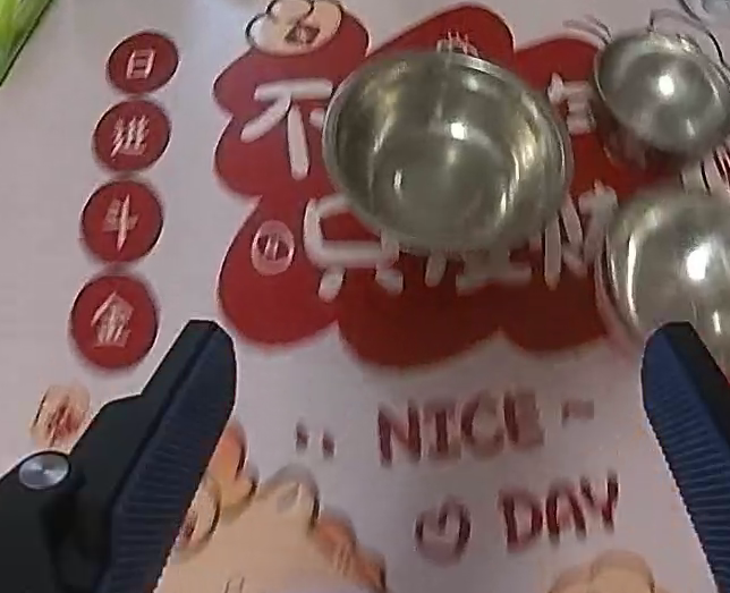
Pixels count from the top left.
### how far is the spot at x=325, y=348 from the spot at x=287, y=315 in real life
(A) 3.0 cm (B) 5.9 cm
A

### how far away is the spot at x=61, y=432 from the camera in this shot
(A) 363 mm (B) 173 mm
A

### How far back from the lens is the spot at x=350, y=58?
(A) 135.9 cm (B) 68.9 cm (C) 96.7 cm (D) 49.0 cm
D

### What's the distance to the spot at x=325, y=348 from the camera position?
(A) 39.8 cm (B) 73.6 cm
A

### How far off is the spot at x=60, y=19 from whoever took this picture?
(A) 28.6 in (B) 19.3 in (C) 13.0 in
B

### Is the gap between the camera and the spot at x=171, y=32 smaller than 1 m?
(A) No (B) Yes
B

